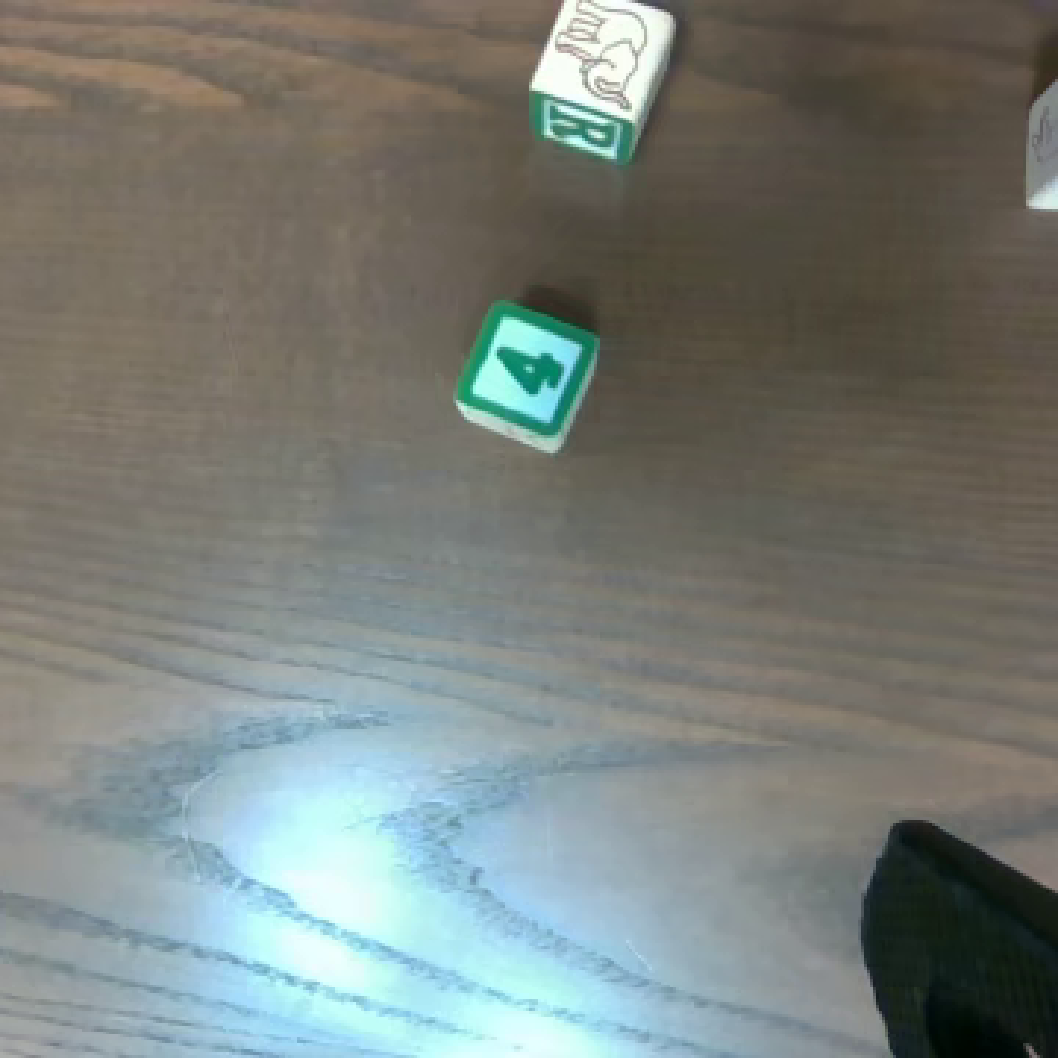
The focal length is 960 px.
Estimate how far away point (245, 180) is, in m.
0.294
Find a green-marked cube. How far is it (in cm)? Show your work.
Pixel: (533, 357)
Edge pixels: (504, 432), (550, 317)
Size in the image = √((550 - 504)² + (432 - 317)²) = 124 px
Real size ≈ 3.2 cm
Depth = focal length × real size / size in the image = 960 × 3.2 / 124 = 24.8 cm
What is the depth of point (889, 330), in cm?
26.5
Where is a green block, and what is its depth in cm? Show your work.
Pixel: (565, 121)
Edge pixels: (532, 112), (633, 145)
Size in the image = √((633 - 532)² + (145 - 112)²) = 106 px
Real size ≈ 3.0 cm
Depth = focal length × real size / size in the image = 960 × 3.0 / 106 = 27.2 cm
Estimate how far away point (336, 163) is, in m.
0.290
